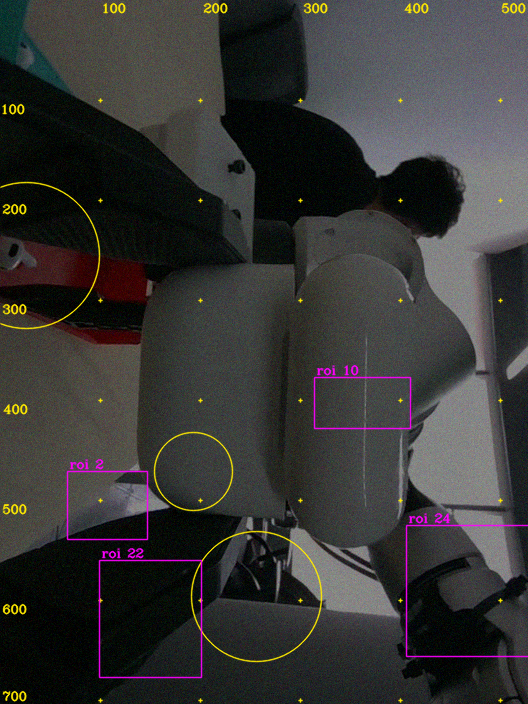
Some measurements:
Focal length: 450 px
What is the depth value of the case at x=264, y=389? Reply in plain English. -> The case at x=264, y=389 sits about 83 millimetres away.
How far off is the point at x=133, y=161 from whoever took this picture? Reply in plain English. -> The point at x=133, y=161 sits about 63 millimetres away.
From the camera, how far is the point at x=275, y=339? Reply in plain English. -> That's 84 millimetres.
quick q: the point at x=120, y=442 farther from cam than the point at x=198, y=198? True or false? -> True
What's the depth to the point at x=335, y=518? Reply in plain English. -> Roughly 73 millimetres.
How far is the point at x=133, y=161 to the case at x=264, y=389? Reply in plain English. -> approx 44 millimetres
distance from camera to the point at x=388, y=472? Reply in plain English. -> It's about 75 millimetres away.
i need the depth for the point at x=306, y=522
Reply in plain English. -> The point at x=306, y=522 sits about 76 millimetres away.
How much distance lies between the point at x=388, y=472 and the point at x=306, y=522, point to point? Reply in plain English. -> It comes to 16 millimetres.
